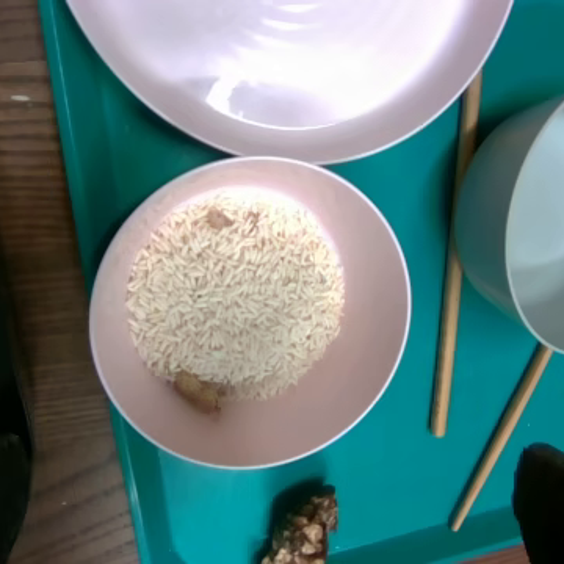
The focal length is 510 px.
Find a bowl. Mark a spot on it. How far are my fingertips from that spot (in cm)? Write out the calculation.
Where the fingertips would meet: pixel (268, 463), depth ≈ 9.5 cm
Bowl: pixel (270, 431), depth ≈ 21.2 cm
Forward = object depth - fingertip depth = 21.2 - 9.5 = 11.7 cm
Right of the fingertips ≈ -0.1 cm
Down from the fingertips ≈ 2.8 cm
Straight-line distance = √(forward² + right² + down²) = √(11.7² + (-0.1)² + 2.8²) = 12.0 cm
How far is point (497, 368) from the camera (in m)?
0.275
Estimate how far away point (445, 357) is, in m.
0.258
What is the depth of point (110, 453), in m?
0.237
